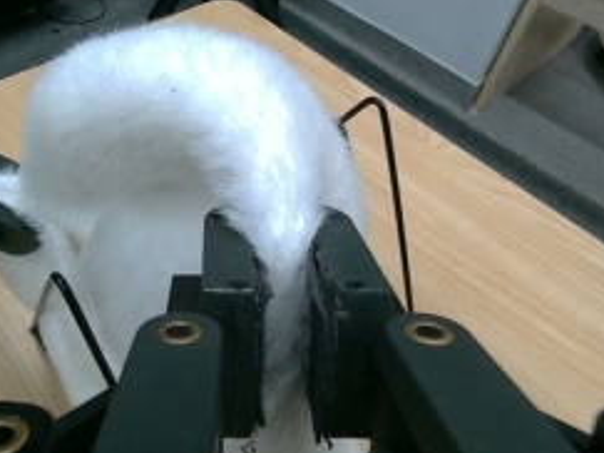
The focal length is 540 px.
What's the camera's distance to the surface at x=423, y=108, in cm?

159.0cm.

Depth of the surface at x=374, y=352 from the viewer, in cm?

7.6cm.

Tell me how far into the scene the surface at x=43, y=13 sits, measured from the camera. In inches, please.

62.7in.

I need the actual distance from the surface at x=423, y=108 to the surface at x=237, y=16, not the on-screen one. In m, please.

1.079m.

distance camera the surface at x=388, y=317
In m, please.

0.079m.

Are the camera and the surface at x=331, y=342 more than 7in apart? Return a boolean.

False

